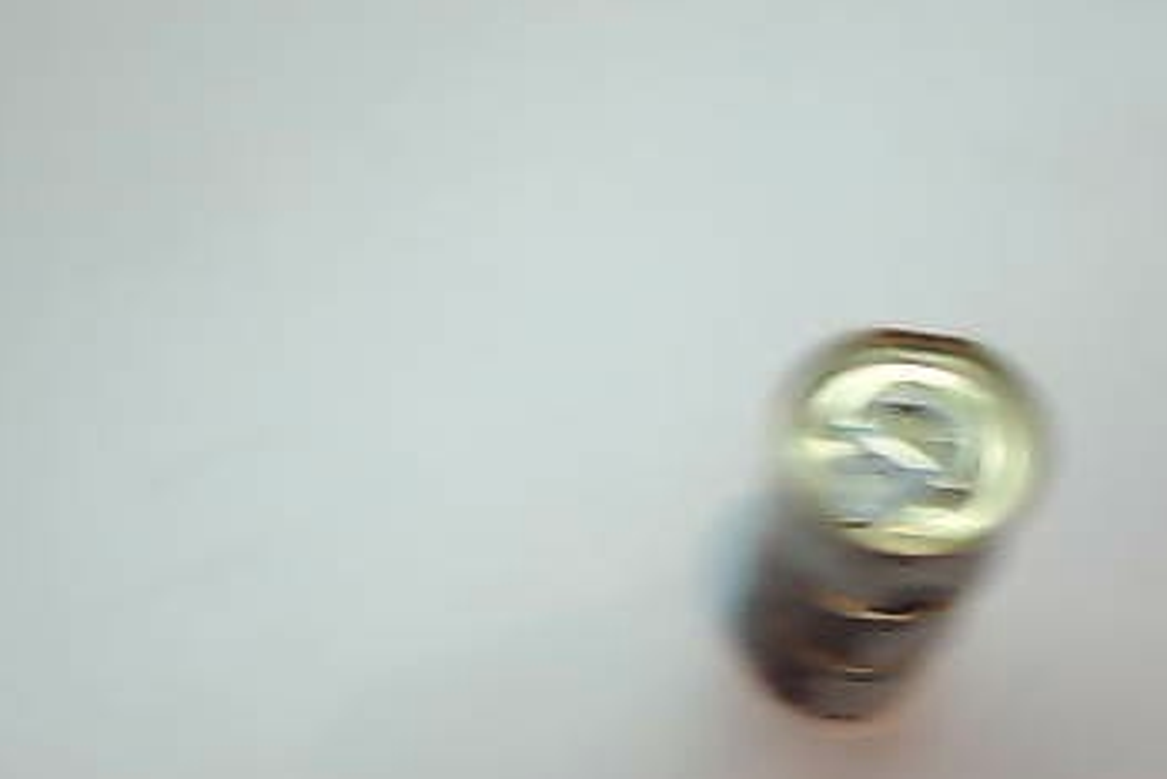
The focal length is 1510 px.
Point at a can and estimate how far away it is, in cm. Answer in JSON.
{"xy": [907, 453], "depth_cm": 32.4}
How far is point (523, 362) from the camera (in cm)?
46.5
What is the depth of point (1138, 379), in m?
0.455
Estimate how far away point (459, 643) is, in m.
0.414
